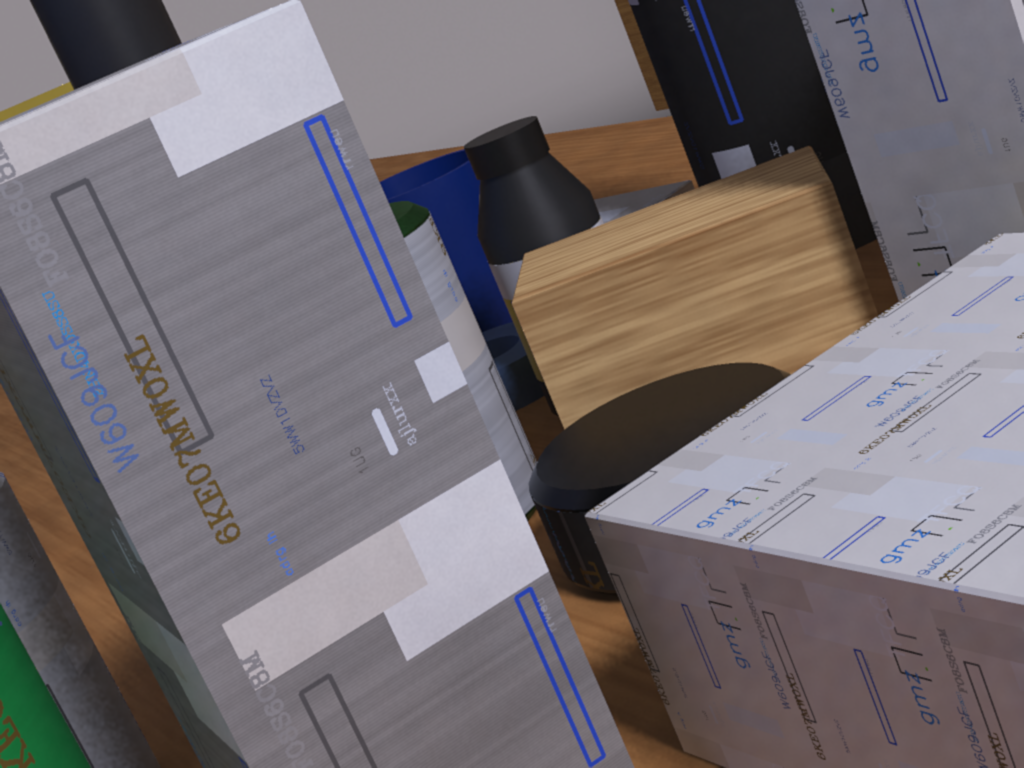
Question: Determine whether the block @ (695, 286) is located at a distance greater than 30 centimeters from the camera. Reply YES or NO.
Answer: YES.

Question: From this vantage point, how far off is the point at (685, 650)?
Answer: 33.9 centimeters.

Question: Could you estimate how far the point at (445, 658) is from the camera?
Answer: 31.6 centimeters.

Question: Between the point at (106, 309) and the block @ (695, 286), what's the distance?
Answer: 27.7 centimeters.

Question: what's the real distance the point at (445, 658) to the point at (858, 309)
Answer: 25.3 centimeters.

